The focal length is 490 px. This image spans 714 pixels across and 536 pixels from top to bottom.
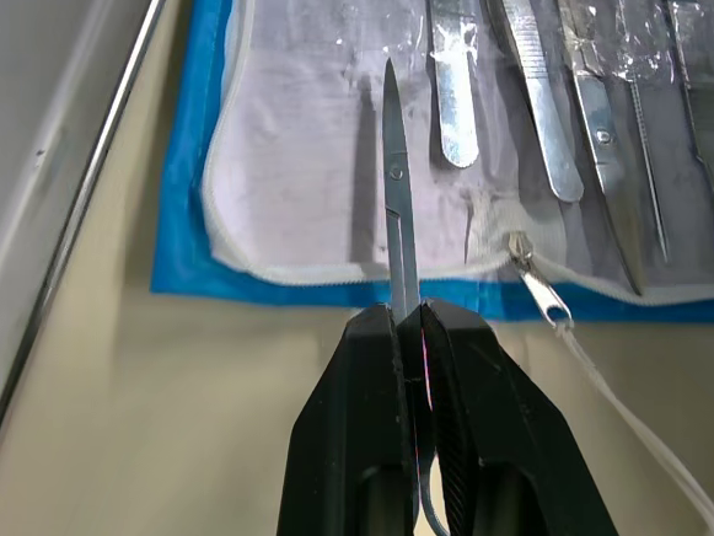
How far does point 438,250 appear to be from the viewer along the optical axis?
130 millimetres

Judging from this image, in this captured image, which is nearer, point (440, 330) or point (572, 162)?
point (440, 330)

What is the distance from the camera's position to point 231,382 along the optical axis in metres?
0.13

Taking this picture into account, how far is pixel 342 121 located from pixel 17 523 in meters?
0.14

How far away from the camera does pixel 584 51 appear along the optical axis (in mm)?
146

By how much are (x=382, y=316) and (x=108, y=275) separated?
0.283 feet

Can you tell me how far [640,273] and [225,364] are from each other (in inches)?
4.67

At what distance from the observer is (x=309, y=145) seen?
137 millimetres

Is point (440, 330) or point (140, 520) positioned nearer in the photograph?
point (440, 330)

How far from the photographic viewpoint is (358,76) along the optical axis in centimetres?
14.1

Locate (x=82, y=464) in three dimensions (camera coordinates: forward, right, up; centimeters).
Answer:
(12.3, -7.0, -5.0)

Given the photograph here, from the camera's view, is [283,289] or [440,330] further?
[283,289]

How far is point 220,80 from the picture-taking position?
0.459 feet

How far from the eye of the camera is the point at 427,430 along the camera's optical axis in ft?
0.28

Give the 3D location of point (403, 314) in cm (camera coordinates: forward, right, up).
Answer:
(10.0, 1.0, -1.0)

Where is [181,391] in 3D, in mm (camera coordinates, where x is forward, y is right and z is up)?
(131, -48, -34)

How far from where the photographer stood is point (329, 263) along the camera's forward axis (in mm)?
129

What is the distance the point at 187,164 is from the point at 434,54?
78mm

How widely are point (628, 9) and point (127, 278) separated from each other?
0.573 ft

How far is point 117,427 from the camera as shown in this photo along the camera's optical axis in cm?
12.8

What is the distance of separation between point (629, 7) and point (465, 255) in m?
0.10
